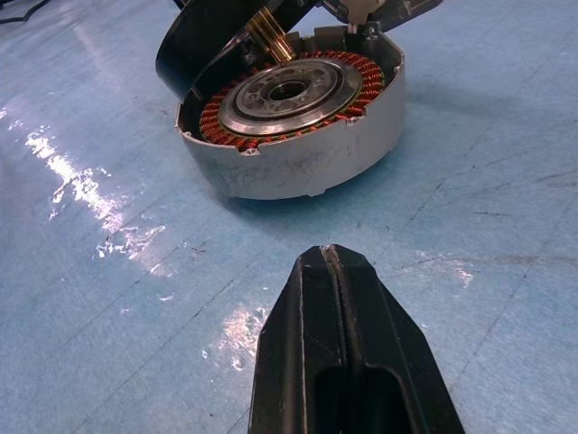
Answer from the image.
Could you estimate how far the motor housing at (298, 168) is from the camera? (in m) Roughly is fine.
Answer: Estimated at 0.12 m.
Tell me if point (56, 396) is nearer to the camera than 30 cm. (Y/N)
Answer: Y
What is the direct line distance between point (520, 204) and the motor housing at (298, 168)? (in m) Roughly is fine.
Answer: Roughly 0.08 m in a straight line.
